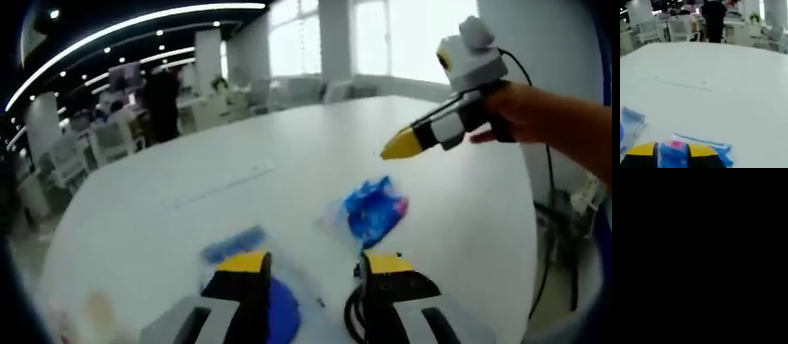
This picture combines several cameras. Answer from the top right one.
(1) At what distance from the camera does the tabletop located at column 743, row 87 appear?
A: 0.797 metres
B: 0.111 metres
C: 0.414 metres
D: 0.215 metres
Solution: C
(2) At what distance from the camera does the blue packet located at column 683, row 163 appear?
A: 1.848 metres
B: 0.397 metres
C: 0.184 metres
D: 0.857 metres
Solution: C
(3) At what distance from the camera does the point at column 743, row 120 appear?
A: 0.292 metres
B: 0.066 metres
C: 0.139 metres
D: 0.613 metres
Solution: A
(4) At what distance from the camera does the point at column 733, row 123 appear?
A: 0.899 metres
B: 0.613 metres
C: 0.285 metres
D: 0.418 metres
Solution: C
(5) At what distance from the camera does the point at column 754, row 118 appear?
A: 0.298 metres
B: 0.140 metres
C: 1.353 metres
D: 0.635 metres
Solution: A
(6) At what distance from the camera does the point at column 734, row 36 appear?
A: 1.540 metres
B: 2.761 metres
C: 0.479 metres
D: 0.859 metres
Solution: B
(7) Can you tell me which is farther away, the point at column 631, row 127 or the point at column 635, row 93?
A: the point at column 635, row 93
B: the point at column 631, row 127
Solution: A
